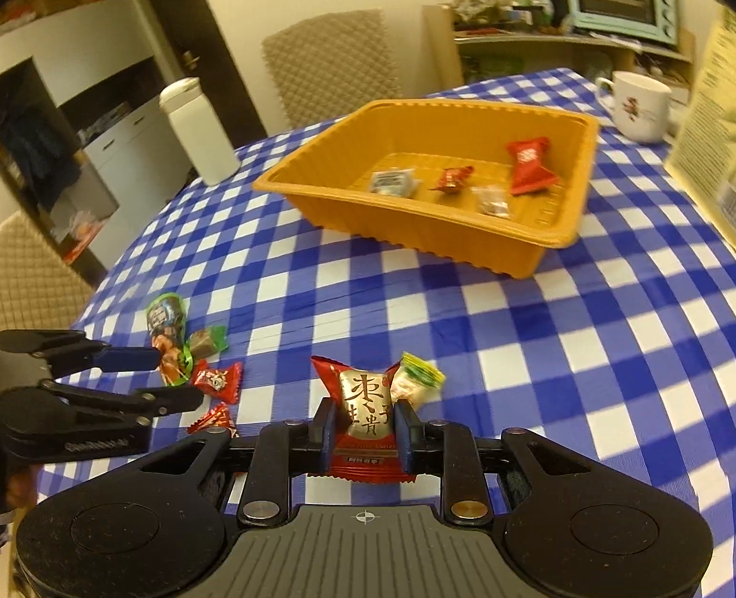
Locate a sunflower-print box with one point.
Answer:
[712, 132]

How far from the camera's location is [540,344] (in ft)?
0.668

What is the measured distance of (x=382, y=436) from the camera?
0.425ft

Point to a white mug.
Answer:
(641, 106)

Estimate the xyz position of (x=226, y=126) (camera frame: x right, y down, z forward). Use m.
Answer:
(-1.286, -1.604, 2.801)

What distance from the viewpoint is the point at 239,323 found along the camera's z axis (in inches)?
11.25

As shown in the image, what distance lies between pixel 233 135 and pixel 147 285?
3.077 metres

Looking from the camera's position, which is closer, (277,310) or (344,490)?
(344,490)

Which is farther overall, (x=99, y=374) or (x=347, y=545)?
(x=99, y=374)

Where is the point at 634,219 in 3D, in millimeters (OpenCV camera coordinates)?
(240, -77, 249)

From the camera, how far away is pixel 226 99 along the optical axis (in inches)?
102.29

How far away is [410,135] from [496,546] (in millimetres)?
424

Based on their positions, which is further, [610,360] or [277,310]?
[277,310]

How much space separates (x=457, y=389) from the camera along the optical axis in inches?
7.90

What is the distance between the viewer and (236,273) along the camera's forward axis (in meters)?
0.332

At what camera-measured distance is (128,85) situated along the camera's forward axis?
1.940 m

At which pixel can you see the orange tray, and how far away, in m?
(575,193), 0.190 m

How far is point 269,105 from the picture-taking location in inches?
49.41

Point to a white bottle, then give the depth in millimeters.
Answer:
(200, 132), 465 millimeters

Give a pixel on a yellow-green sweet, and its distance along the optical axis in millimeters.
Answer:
[416, 381], 200 millimeters

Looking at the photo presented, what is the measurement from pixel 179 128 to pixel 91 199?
1979 mm

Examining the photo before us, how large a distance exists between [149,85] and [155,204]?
1136 millimetres
